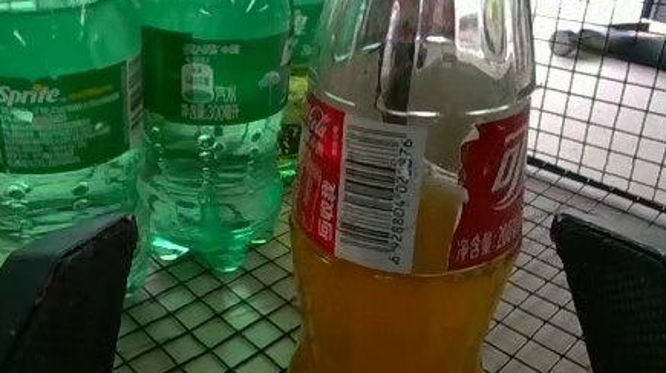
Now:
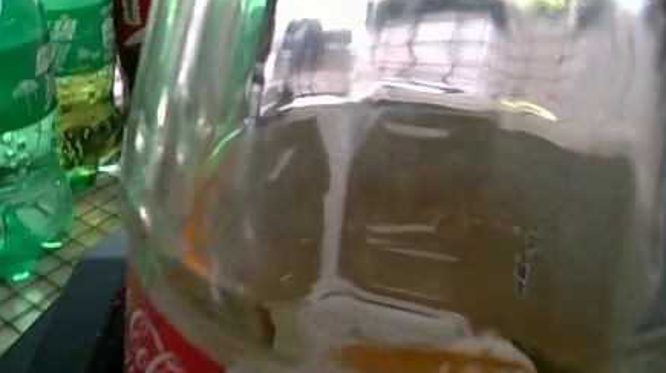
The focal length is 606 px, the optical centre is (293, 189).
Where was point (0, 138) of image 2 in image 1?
[239, 126]
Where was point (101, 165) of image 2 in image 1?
hidden
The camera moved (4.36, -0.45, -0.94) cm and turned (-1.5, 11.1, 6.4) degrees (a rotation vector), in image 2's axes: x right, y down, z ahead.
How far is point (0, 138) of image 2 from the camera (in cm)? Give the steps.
In image 1: (239, 126)
Lens distortion: small
Without the rotation = (239, 126) rotated by (1.5, -11.1, -6.4) degrees = (109, 121)
Parallax in x = 109 - 0 = 109 px
Pixels from centre = 109 - 293 = -184 px
Depth = (focal length × move right - pixels from centre × move ahead) / parallax = (606 × 4.36 - (-184) × (-0.94)) / 109 = (2642.16 - 172.96) / 109 = 2469.2 / 109 = 22.7 cm
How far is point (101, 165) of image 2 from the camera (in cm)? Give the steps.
In image 1: hidden, so can't triangulate
Depth by eye ≈ 32.5 cm
